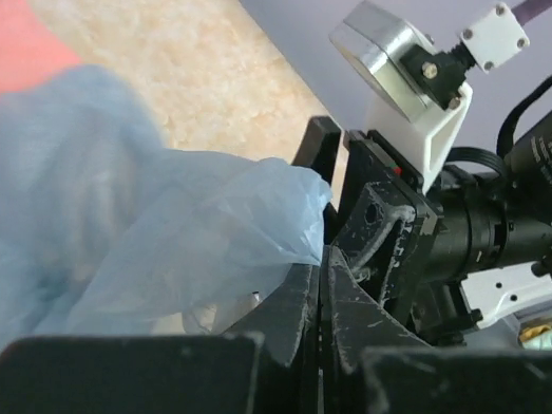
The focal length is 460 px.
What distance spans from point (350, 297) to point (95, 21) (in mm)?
574

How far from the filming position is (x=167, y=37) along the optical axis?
2.050 ft

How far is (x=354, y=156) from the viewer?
220mm

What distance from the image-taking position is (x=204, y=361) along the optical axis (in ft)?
0.117

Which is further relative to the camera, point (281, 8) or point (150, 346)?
point (281, 8)

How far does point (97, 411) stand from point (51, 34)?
0.557 m

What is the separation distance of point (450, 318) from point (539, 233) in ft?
0.911

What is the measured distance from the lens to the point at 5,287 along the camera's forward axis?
0.329 meters

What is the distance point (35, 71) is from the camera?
1.542 feet

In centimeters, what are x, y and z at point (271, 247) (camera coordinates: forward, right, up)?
(14.0, -0.1, -1.2)

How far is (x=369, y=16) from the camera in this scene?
0.184 m

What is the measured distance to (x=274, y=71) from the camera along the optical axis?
73.1cm

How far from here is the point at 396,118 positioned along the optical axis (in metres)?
0.200

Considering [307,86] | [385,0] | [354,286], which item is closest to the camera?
[354,286]

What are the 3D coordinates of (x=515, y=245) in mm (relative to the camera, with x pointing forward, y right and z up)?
(231, 128, -21)

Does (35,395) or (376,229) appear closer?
(35,395)

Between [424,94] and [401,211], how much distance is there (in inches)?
1.95

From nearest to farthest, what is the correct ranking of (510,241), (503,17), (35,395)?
(35,395) → (503,17) → (510,241)

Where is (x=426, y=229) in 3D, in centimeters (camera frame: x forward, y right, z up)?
(18.6, 6.3, -0.9)

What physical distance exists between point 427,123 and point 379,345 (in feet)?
0.433

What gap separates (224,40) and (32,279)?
18.83 inches

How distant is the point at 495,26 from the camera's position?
162 mm

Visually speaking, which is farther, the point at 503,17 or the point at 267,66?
the point at 267,66
